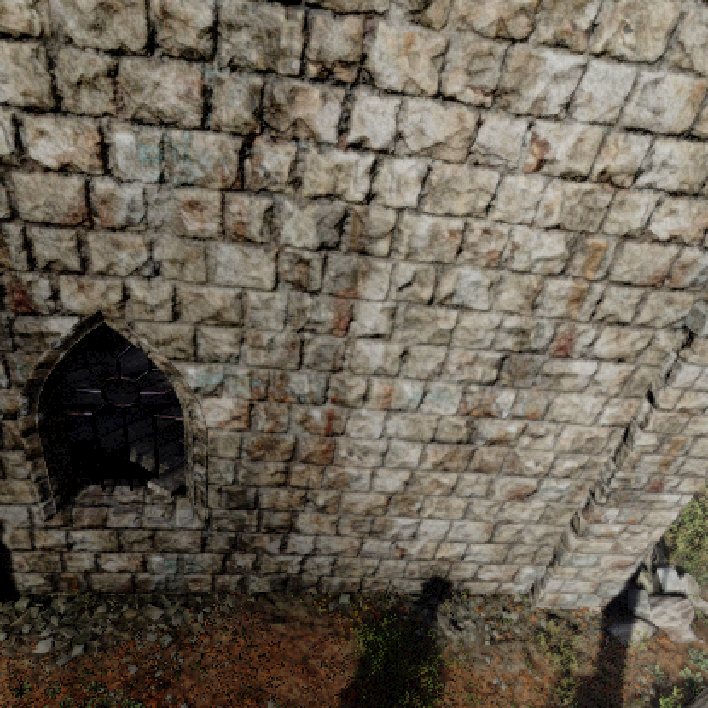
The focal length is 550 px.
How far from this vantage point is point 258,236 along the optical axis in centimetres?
518

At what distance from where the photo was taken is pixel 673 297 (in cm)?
604

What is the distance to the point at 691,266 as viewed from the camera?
5.85m

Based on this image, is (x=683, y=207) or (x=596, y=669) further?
(x=596, y=669)

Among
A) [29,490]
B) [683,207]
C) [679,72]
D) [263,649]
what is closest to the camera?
[679,72]

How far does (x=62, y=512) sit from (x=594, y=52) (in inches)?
305

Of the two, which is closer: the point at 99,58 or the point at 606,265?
the point at 99,58

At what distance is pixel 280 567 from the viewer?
8.01m

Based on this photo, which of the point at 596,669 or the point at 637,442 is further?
the point at 596,669

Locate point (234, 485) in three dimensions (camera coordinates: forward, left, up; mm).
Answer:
(6974, 1567, -1734)

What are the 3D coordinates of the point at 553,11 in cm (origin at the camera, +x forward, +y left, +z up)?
(442, -152, 261)

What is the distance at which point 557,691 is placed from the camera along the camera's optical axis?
24.8ft

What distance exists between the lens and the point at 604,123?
4944 millimetres

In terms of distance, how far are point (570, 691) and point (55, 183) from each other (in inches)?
346

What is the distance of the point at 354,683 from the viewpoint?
729 centimetres

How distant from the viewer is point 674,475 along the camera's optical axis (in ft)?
23.6

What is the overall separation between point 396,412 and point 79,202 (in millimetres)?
3967

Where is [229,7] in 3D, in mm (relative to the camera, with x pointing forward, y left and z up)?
(4152, 927, 2535)

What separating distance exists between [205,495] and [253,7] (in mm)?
5402

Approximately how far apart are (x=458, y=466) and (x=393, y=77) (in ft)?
15.3

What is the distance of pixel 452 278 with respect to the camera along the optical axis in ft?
18.5

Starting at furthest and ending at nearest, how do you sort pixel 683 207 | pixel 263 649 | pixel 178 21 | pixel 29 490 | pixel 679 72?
1. pixel 263 649
2. pixel 29 490
3. pixel 683 207
4. pixel 679 72
5. pixel 178 21

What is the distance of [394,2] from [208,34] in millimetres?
1418
